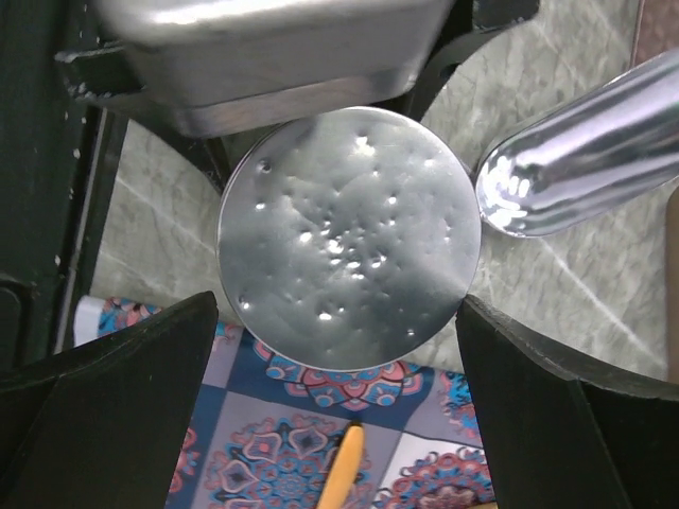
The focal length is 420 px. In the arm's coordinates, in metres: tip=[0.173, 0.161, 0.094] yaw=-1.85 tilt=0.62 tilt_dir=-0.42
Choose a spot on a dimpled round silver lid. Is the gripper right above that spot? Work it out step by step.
Dimpled round silver lid: at (350, 233)
Spot straight below the gripper: (332, 304)
Error right in the picture ≈ 0.005 m
Error up in the picture ≈ 0.029 m
Picture right, in the arm's axes = (cos(yaw), sin(yaw)) = (cos(-1.85), sin(-1.85)) = (-0.276, -0.961)
Picture up, in the arm's axes = (-sin(yaw), cos(yaw)) = (0.961, -0.276)
Move = error right · picture right + error up · picture up = 0.005 · (-0.276, -0.961) + 0.029 · (0.961, -0.276) = (0.026, -0.013) m
Goal = tip + move = (0.173, 0.161) + (0.026, -0.013) = (0.199, 0.148) m
Distance to move = √(0.026² + (-0.013)²) = 0.029 m
Lined up (within 0.02 m)? 0.029 ≥ 0.02, so no
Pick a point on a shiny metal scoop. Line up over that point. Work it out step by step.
Shiny metal scoop: at (602, 148)
Spot straight below the gripper: (332, 304)
Error right in the picture ≈ 0.125 m
Error up in the picture ≈ 0.053 m
Picture right, in the arm's axes = (cos(yaw), sin(yaw)) = (cos(-1.85), sin(-1.85)) = (-0.276, -0.961)
Picture up, in the arm's axes = (-sin(yaw), cos(yaw)) = (0.961, -0.276)
Move = error right · picture right + error up · picture up = 0.125 · (-0.276, -0.961) + 0.053 · (0.961, -0.276) = (0.016, -0.135) m
Goal = tip + move = (0.173, 0.161) + (0.016, -0.135) = (0.189, 0.026) m
Distance to move = √(0.016² + (-0.135)²) = 0.136 m
Lined up already (within 0.02 m)? 0.136 ≥ 0.02, so no
